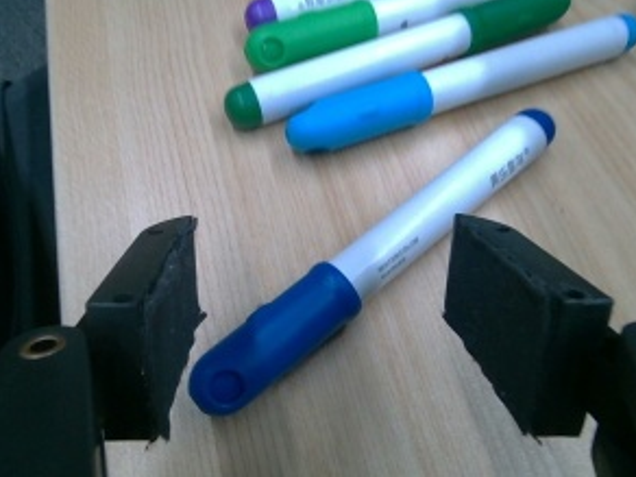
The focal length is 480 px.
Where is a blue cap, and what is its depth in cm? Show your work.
Pixel: (295, 323)
Edge pixels: (195, 402), (346, 281)
Span in the image = √((346 − 195)² + (402 − 281)²) = 193 px
Actual span ≈ 4.6 cm
Distance from the camera = focal length × actual span / span in the image = 480 × 4.6 / 193 = 11.4 cm
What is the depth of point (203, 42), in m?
0.18
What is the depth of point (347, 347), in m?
0.13
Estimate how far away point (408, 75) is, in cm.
15.3
